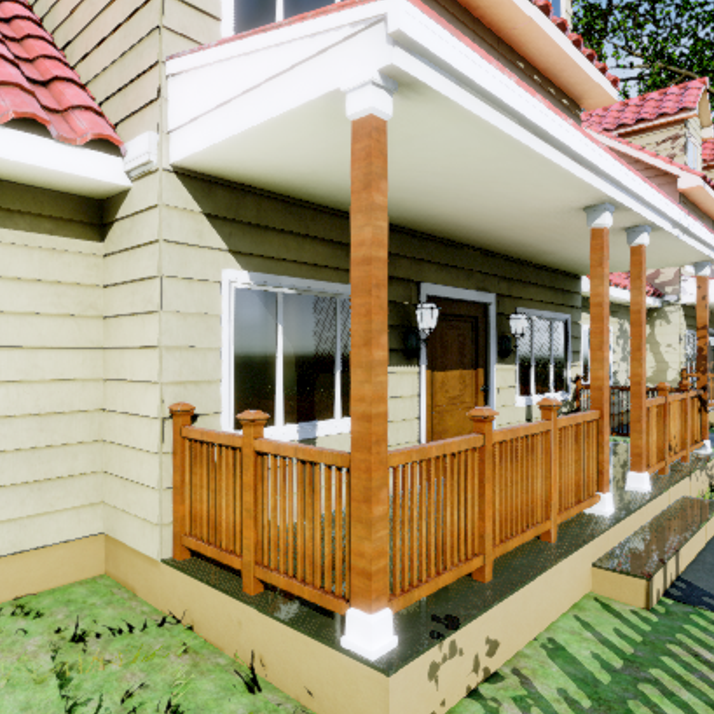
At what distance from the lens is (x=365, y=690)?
2.65 meters

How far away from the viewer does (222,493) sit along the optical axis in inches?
140

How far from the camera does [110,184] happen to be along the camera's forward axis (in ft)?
13.1

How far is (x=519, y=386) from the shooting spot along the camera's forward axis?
824 cm

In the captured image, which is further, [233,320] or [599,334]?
[599,334]

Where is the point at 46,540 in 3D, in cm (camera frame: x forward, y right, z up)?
(407, -236, -139)

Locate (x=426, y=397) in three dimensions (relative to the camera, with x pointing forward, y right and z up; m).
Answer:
(6.44, 0.77, -0.45)

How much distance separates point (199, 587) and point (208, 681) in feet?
1.97

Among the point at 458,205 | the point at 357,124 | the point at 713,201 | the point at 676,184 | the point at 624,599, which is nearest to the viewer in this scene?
the point at 357,124

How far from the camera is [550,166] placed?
4117mm

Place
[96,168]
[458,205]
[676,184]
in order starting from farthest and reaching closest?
[676,184]
[458,205]
[96,168]

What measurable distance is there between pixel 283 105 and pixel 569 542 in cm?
373

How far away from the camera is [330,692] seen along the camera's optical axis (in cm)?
279

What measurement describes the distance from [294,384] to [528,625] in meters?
2.51

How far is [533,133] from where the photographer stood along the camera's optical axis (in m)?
3.75

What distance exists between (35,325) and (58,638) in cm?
217

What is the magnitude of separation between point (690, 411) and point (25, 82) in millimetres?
8527

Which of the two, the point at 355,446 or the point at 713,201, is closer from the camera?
the point at 355,446

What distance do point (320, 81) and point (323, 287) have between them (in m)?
2.31

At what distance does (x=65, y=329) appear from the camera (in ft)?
13.7

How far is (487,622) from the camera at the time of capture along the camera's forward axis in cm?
327

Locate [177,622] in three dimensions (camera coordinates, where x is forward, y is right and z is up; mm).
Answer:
(3674, -1213, -1778)

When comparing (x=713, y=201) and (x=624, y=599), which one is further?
(x=713, y=201)
